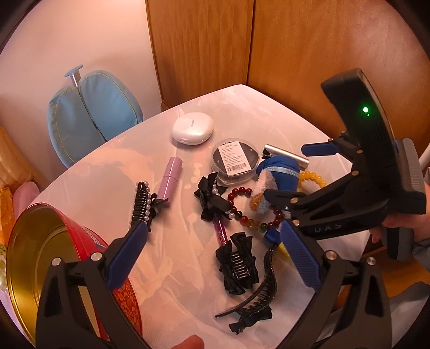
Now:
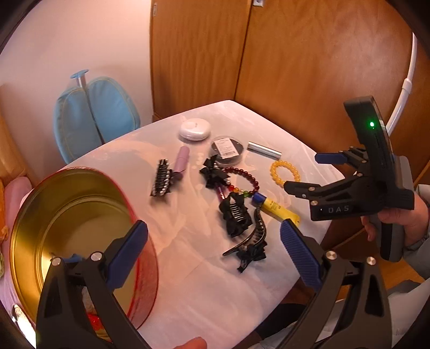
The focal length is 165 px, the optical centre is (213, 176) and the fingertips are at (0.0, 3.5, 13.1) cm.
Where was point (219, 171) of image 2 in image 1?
[218, 199]
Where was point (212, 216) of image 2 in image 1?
[207, 262]
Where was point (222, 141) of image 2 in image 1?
[229, 146]
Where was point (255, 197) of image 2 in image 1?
[268, 235]
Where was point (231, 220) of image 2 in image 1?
[230, 277]
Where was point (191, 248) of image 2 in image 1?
[178, 302]
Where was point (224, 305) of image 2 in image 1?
out of view
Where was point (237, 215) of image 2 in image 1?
[240, 269]
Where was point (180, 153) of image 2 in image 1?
[168, 169]
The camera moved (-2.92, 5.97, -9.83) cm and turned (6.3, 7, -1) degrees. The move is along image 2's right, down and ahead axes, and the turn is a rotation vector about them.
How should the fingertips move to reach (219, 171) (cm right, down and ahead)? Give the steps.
Match in image 1: (218, 199)
Lens distortion: small
Without the rotation = (218, 199) rotated by (-6.3, -7, 1) degrees = (197, 218)
Parallax in y = 218 - 171 = 47 px
Pixels from centre = 218 - 176 = 42 px
Depth = (focal length × move down - pixels from centre × move ahead) / parallax = (165 × 5.97 - 42 × (-9.83)) / 47 = (985.05 - (-412.86)) / 47 = 1397.91 / 47 = 29.7 cm
Right of the camera = (x - centre x) × depth / focal length = (219 - 213) × 29.7 / 165 = 1.1 cm
Down from the camera = (y - centre y) × depth / focal length = (171 - 176) × 29.7 / 165 = -0.9 cm
Offset = (right, down, depth) - fingertips = (1.1, -0.9, 29.7) - (0.0, 3.5, 13.1) = (1.1, -4.4, 16.6) cm
Between the fingers? no
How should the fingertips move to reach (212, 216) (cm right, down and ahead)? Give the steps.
Match in image 1: (207, 262)
Lens distortion: too large to triangulate
Depth ≈ 26.5 cm
Right of the camera ≈ -0.2 cm
Down from the camera ≈ 6.6 cm
Offset = (right, down, depth) - fingertips = (-0.2, 6.6, 26.5) - (0.0, 3.5, 13.1) = (-0.2, 3.1, 13.4) cm
Between the fingers? no
